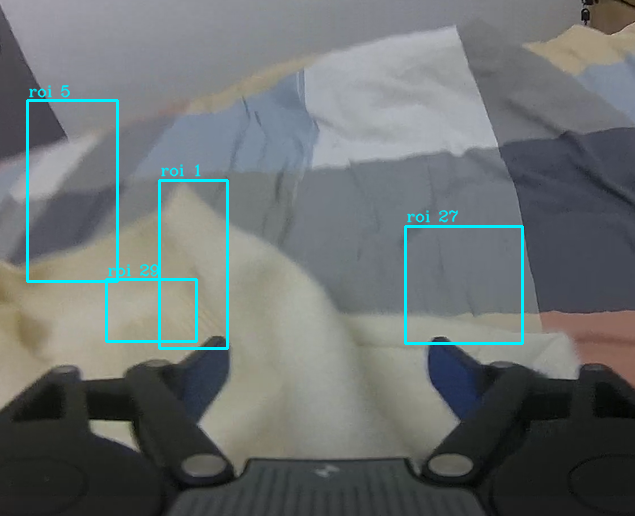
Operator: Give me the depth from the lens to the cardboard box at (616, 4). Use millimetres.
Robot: 611 millimeters
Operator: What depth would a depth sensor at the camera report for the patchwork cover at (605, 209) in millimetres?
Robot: 245 millimeters
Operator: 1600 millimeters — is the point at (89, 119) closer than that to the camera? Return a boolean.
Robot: true
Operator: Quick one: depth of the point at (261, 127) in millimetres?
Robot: 486 millimeters
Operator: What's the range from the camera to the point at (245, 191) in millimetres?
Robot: 404 millimeters
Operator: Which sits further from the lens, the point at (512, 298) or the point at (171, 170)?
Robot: the point at (171, 170)
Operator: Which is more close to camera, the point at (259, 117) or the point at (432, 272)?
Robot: the point at (432, 272)
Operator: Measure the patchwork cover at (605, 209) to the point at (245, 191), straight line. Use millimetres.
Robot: 318 millimeters
